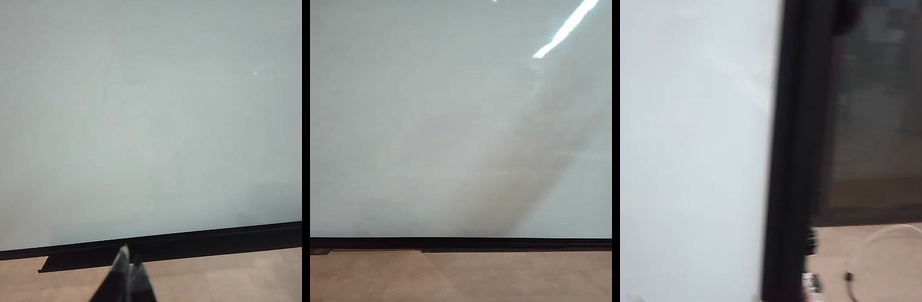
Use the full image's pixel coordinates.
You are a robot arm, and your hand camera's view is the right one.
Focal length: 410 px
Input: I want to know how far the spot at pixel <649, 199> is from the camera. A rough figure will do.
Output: ~0.33 meters
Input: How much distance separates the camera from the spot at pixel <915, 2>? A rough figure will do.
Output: ~2.05 meters
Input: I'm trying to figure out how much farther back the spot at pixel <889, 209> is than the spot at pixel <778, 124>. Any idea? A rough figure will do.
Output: ~2.04 meters
